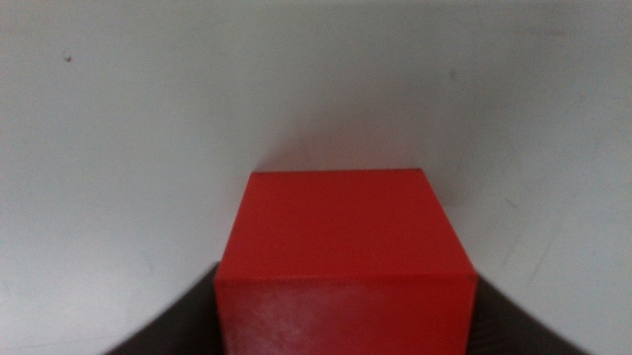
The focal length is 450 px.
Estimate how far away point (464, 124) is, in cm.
12.2
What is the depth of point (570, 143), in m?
0.122
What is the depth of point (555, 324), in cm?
15.0
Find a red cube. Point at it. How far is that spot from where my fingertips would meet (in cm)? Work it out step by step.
Where the fingertips would meet: pixel (337, 300), depth ≈ 11.9 cm
Red cube: pixel (346, 279), depth ≈ 8.7 cm
Forward = object depth − fingertip depth = 8.7 − 11.9 = -3.2 cm
Right of the fingertips ≈ 0.0 cm
Down from the fingertips ≈ -1.3 cm
Distance = √(forward² + right² + down²) = √((-3.2)² + 0.0² + (-1.3)²) = 3.5 cm
